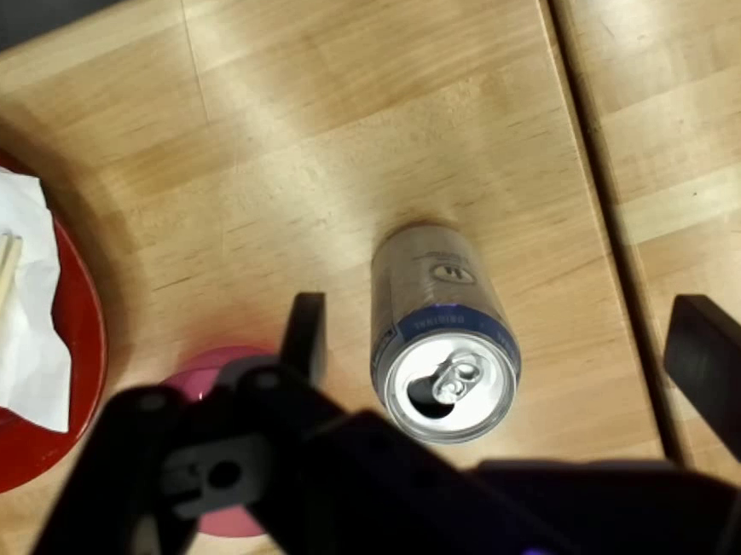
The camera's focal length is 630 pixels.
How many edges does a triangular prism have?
A triangular prism has nine edges.
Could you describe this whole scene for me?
A camera looks down at a light wooden surface where an opened drink can stands near the middle. A red dish holding a crumpled white napkin is at the left, and a pink object is partly hidden behind the black gripper. A dark gap runs down the wood on the right side.
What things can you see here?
I can see a drink can, a red dish with a white napkin in it, a partly hidden pink object, and black gripper parts on a wooden surface.
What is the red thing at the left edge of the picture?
A red round dish
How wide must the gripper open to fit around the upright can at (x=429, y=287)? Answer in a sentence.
For the upright can at (x=429, y=287), the width is 6.2 cm.
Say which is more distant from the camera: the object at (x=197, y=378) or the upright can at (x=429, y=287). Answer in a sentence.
Of the two, the object at (x=197, y=378) and the upright can at (x=429, y=287), the farther is the object at (x=197, y=378).
